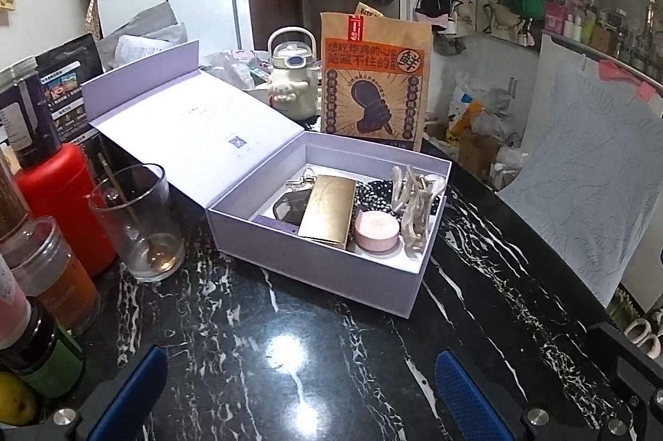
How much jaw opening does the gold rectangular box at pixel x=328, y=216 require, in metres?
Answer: 0.045m or so.
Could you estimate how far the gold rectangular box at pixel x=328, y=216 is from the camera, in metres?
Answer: Depth: 0.315m.
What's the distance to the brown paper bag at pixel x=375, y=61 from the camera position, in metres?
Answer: Roughly 0.383m from the viewpoint.
